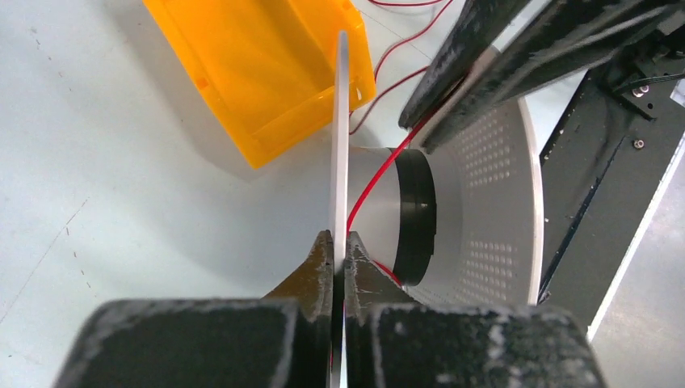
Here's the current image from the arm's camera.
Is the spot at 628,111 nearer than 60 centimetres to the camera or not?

yep

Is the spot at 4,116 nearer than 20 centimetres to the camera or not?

nope

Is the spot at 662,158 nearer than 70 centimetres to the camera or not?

yep

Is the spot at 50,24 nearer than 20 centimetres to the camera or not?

nope

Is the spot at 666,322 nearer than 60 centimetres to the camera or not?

yep

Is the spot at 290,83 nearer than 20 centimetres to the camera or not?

nope

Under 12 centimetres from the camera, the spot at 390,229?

nope

